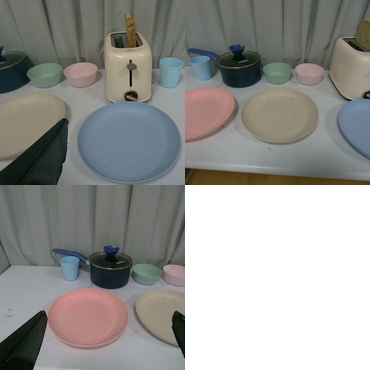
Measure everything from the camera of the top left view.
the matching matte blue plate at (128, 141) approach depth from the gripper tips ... 20.7 cm.
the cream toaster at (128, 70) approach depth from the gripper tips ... 33.9 cm.
